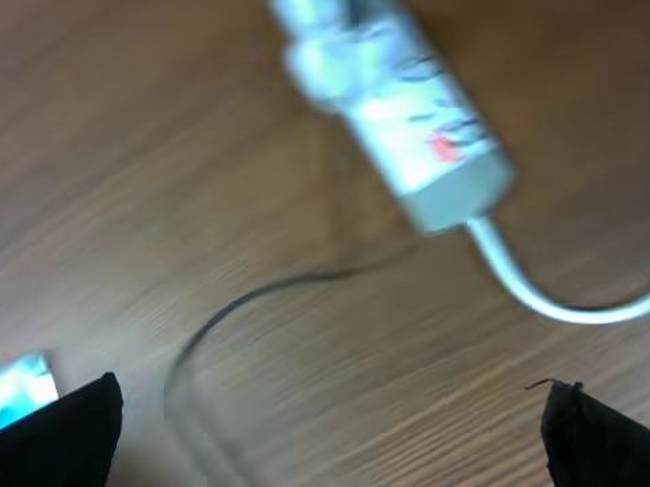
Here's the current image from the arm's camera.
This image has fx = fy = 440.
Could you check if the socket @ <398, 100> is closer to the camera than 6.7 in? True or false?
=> False.
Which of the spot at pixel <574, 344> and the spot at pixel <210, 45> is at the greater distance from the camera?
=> The spot at pixel <210, 45>.
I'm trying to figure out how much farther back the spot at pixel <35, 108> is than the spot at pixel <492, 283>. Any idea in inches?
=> 3.6 in.
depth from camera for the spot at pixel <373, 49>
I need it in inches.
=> 10.5 in.
